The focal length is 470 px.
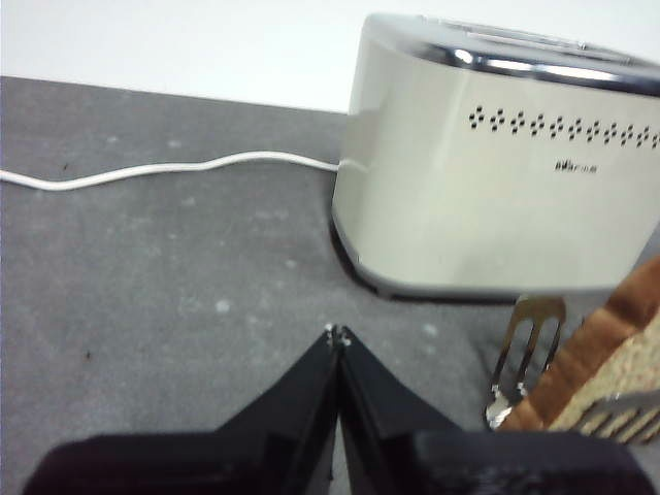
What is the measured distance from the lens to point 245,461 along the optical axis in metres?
0.053

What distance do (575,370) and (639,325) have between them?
0.106 ft

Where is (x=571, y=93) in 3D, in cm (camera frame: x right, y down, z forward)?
(13.3, -8.8, 26.7)

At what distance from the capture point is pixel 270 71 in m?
0.713

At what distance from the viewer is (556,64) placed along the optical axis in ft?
0.852

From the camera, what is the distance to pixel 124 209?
15.72 inches

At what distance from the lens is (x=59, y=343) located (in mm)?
267

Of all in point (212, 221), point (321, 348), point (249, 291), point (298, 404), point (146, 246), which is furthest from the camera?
point (212, 221)

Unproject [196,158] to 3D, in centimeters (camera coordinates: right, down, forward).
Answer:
(-15.5, -9.9, 51.4)

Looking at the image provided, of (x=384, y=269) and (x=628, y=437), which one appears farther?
(x=384, y=269)

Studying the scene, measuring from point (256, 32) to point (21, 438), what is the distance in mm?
610

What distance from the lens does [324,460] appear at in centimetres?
10.6

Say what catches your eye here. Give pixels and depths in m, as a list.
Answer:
- rack [526, 355]: 0.302 m
- toaster [494, 175]: 0.290 m
- bread [608, 362]: 0.178 m

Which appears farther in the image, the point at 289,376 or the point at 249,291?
the point at 249,291

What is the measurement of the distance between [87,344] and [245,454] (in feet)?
0.837

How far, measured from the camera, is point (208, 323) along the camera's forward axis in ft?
0.985

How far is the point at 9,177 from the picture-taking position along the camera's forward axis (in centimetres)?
40.4

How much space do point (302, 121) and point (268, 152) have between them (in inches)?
5.52
